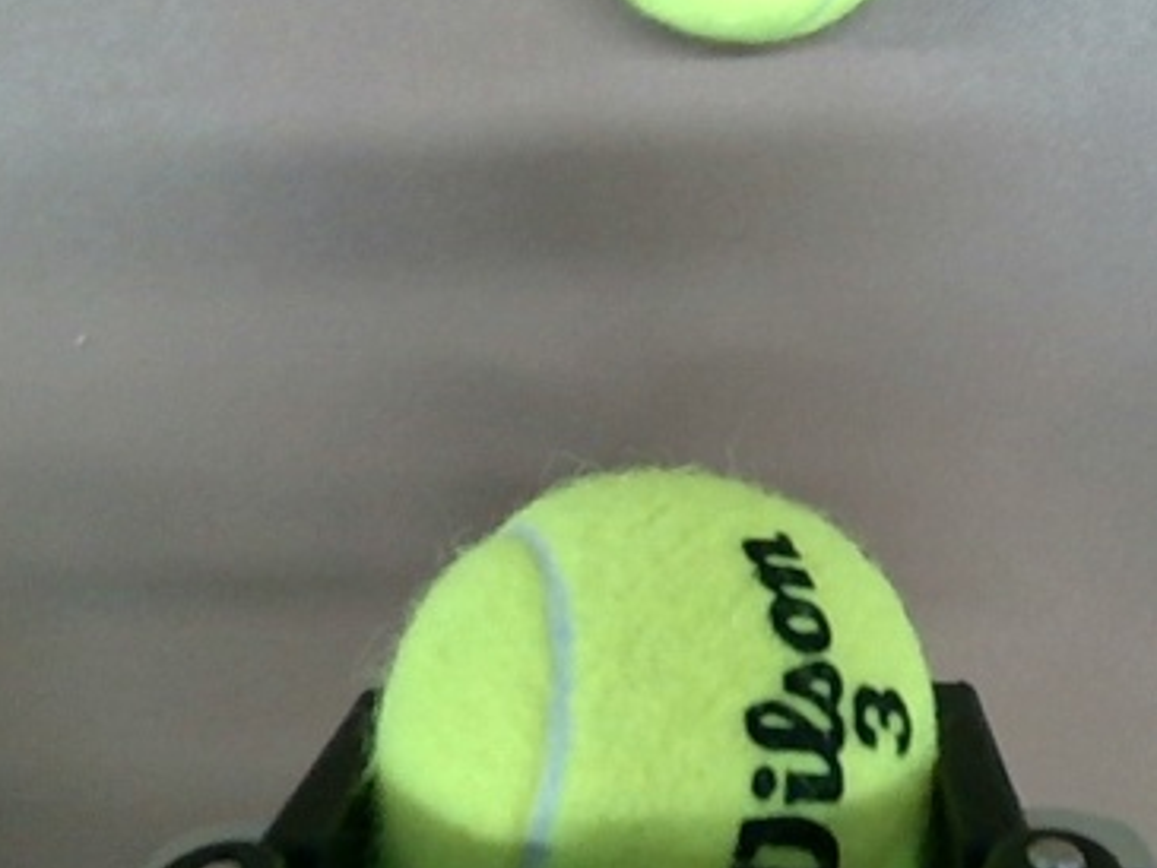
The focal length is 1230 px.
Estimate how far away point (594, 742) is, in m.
0.11
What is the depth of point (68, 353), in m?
0.30
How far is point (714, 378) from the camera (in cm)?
28.4
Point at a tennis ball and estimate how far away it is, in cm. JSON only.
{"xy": [654, 720], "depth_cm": 11.5}
